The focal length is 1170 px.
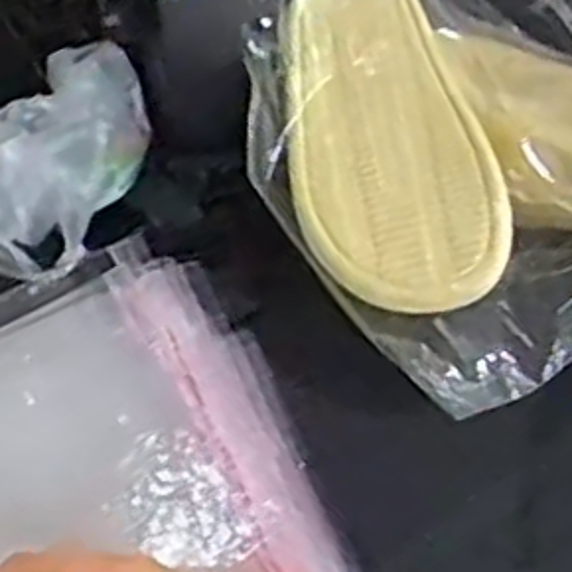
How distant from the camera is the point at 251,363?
0.558m

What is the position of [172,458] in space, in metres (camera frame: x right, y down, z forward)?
(-0.048, 0.074, 0.506)

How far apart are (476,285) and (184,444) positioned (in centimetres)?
15.8

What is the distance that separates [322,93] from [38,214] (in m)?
0.166

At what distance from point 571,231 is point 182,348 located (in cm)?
19.9

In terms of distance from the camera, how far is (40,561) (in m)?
0.453

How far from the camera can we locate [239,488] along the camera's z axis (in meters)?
0.497

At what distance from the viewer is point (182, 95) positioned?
2.091 feet

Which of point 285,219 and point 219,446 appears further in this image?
point 285,219

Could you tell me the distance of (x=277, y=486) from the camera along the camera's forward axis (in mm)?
509

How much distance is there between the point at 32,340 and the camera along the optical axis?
20.77 inches

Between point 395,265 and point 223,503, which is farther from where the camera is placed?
point 395,265

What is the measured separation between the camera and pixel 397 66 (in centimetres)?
64.5

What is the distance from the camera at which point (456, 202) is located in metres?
0.578

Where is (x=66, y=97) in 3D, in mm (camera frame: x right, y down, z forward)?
(-122, -105, 652)

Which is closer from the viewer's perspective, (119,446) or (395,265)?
(119,446)

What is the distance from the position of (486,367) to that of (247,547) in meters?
0.136

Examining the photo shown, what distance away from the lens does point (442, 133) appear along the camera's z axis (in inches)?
23.95

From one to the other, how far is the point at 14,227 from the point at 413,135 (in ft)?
0.704

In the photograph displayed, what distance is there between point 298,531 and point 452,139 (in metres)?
0.224

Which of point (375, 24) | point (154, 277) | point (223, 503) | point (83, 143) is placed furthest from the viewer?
point (375, 24)

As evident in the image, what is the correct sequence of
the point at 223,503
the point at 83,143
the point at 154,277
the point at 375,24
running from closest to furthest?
the point at 223,503 → the point at 154,277 → the point at 83,143 → the point at 375,24

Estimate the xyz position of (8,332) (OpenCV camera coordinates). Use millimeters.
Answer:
(-124, 21, 532)
